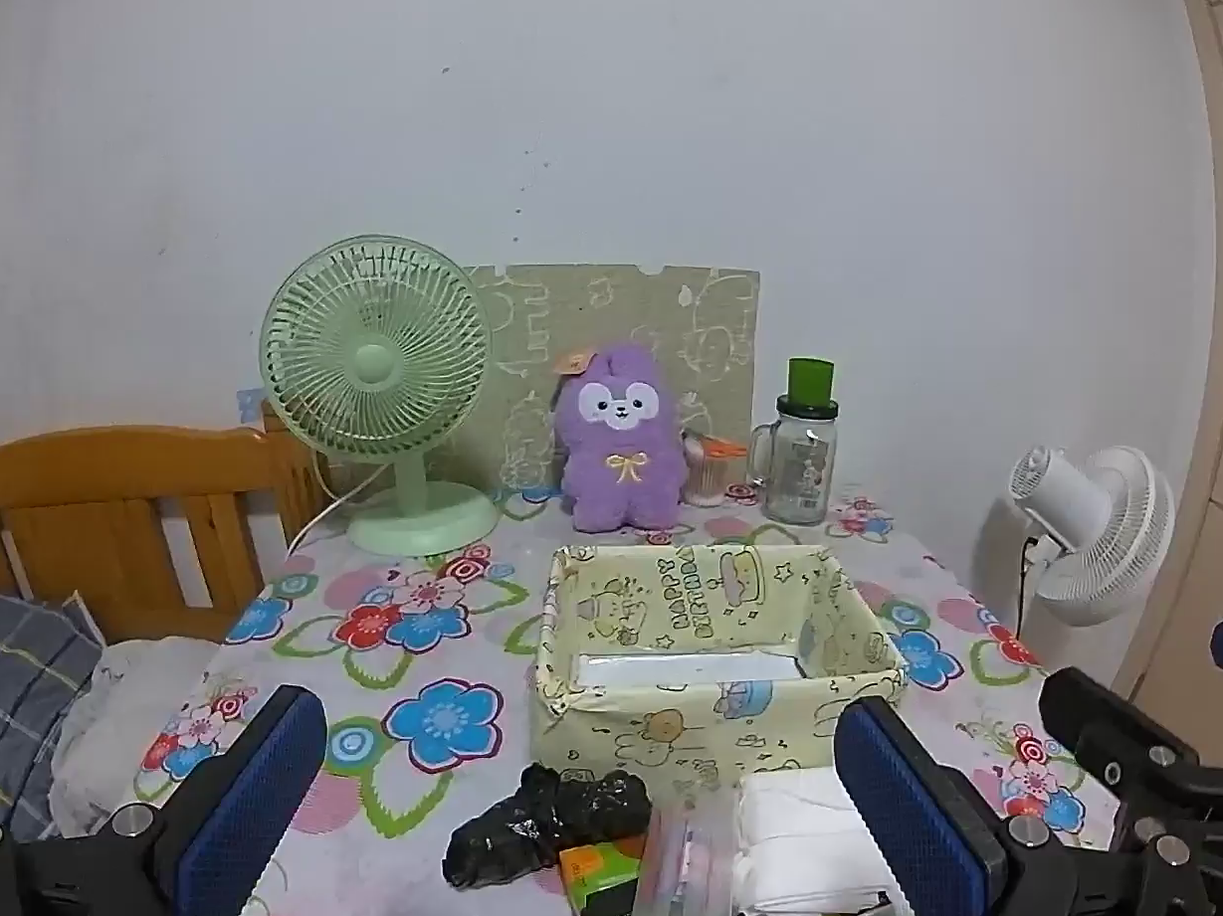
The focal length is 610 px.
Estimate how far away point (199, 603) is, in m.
0.840
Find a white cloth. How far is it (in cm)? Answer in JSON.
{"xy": [142, 680], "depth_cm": 53.9}
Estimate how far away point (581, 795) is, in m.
0.281
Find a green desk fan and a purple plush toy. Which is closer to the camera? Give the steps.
Green desk fan: at (374, 334), depth: about 49.6 cm
Purple plush toy: at (612, 411), depth: about 67.7 cm
Compare the depths: 49.6 < 67.7
Closer to the camera: green desk fan
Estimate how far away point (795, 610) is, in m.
0.430
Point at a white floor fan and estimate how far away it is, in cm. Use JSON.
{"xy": [1105, 518], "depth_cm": 64.2}
